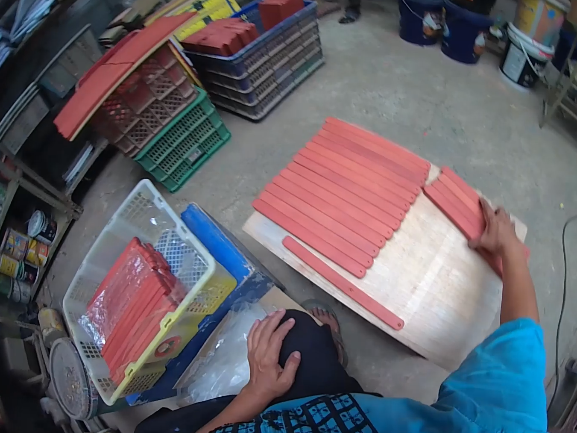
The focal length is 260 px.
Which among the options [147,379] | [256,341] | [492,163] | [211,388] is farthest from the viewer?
[492,163]

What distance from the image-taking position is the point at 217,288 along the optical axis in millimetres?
592

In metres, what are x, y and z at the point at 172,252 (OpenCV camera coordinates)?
(-0.326, 0.095, 0.677)

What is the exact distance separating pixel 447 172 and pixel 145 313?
2.579 feet

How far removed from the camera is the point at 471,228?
1.542 feet

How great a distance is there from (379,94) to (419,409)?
1257 millimetres

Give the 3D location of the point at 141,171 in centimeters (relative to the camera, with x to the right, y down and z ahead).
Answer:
(-91.6, -28.1, 142.5)

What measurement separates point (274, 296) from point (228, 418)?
1.397 ft

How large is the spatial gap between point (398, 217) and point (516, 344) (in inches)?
14.31

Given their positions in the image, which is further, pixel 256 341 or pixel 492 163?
pixel 492 163

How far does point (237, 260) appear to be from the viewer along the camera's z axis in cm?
62.5

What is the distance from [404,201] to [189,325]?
561 millimetres

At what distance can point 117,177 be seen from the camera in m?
1.332

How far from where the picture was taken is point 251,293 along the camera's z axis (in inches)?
26.42

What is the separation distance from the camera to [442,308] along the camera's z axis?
0.441 meters

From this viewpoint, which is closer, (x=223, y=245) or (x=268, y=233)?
(x=268, y=233)

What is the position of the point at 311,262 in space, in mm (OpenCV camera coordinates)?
(48, 95, 542)

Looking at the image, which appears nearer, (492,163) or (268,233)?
(268,233)

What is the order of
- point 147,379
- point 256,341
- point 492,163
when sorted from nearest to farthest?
point 256,341
point 147,379
point 492,163

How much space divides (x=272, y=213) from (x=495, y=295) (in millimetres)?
550

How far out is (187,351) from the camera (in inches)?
22.86

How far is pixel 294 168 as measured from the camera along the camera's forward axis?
638 mm

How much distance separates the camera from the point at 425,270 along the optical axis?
19.15 inches
